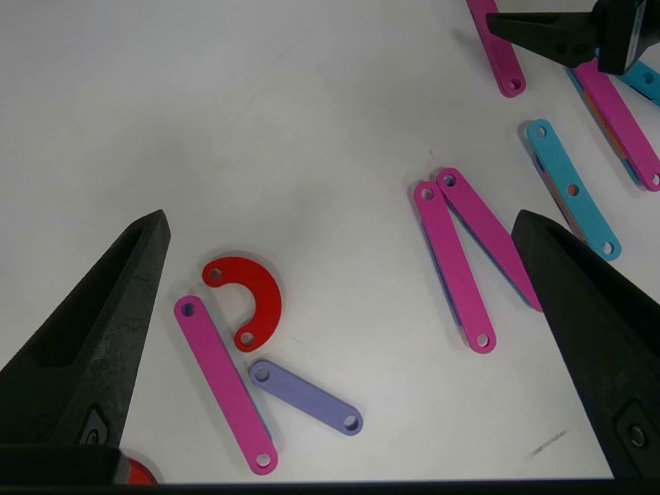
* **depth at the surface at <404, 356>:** 32.4 cm
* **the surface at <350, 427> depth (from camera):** 31.4 cm
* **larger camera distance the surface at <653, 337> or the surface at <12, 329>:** the surface at <12, 329>
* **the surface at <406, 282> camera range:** 32.9 cm
